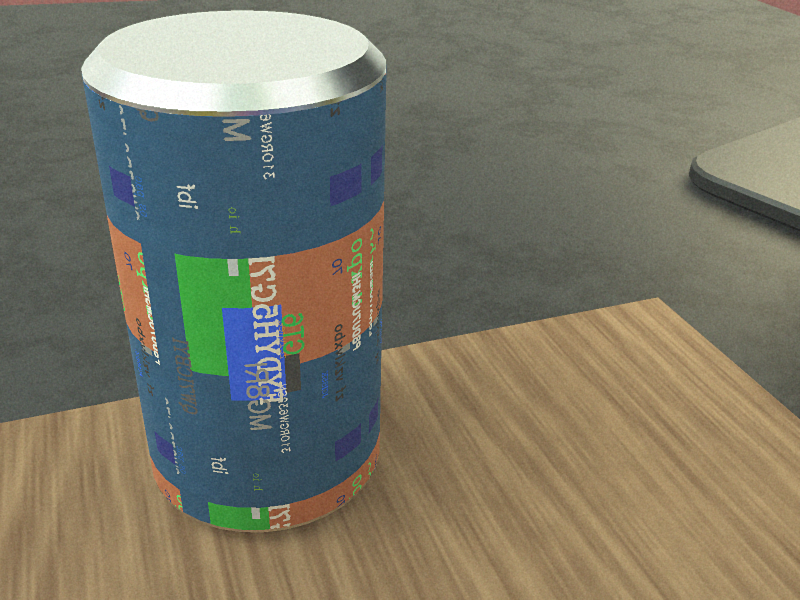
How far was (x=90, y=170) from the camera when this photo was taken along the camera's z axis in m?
0.423

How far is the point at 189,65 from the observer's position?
0.551 ft

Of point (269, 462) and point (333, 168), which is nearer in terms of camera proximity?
point (333, 168)

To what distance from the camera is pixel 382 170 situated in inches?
7.62

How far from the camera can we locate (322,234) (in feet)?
0.587

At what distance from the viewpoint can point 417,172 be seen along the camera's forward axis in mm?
432

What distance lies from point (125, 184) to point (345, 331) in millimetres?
59

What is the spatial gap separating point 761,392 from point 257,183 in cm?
19.7

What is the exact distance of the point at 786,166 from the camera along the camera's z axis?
426 mm

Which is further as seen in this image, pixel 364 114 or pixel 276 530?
pixel 276 530

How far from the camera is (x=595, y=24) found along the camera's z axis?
27.71 inches

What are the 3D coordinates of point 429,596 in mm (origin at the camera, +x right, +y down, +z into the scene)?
(7, 74, 207)

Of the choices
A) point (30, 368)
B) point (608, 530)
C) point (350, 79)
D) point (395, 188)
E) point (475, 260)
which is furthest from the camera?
point (395, 188)

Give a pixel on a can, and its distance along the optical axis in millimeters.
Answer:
(248,254), 174 millimeters

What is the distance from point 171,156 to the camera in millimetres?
163

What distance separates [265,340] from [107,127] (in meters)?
0.056

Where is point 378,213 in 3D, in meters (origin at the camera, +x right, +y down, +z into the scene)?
(-0.005, -0.020, 0.195)
